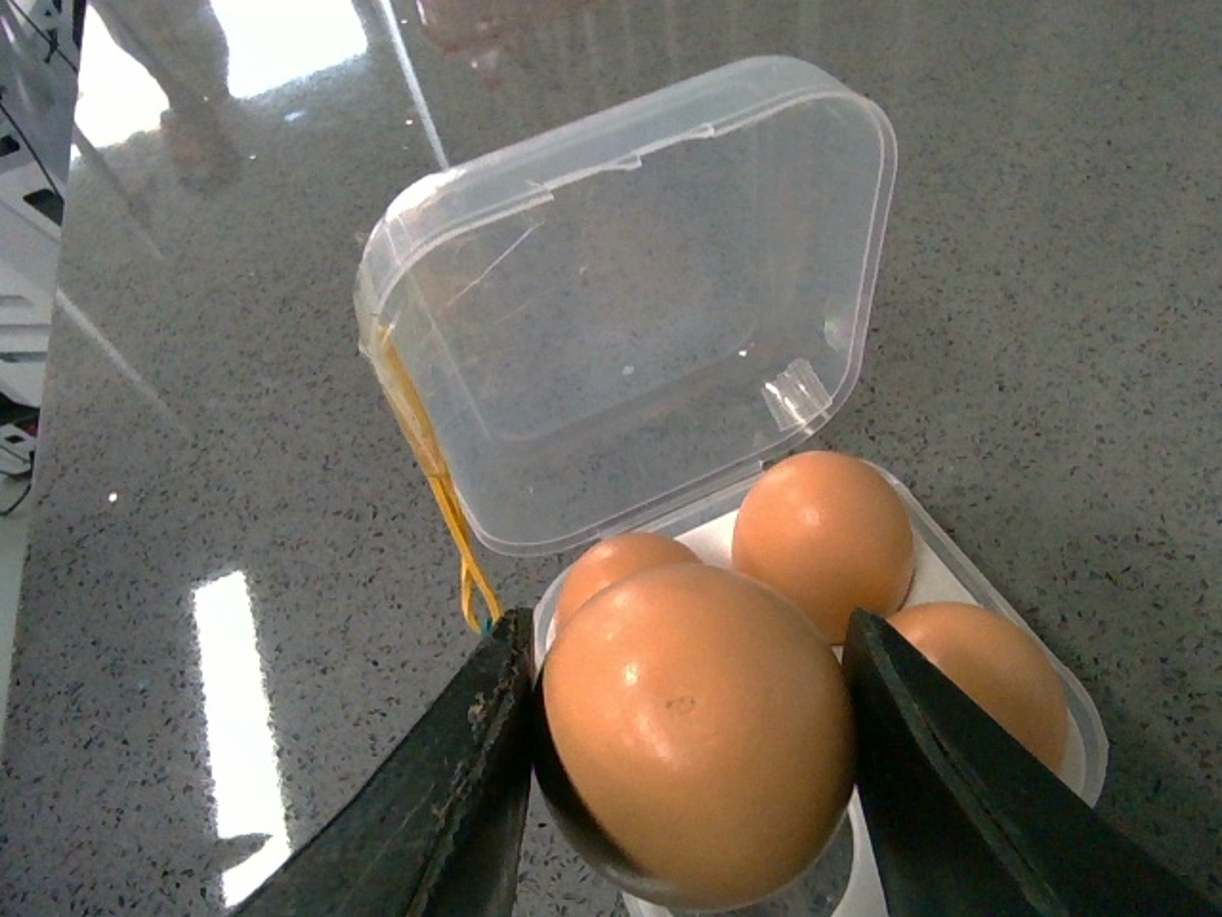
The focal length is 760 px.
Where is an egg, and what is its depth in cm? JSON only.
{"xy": [821, 530], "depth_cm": 16.9}
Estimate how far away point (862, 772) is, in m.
0.087
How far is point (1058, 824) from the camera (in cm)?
6.4
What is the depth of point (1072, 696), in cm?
15.3
